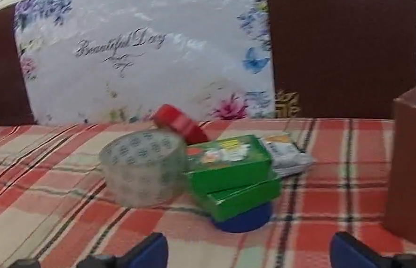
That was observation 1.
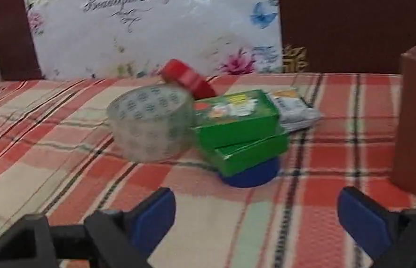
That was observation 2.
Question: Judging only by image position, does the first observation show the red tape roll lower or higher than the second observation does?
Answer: lower

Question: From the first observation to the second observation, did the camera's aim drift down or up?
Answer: down

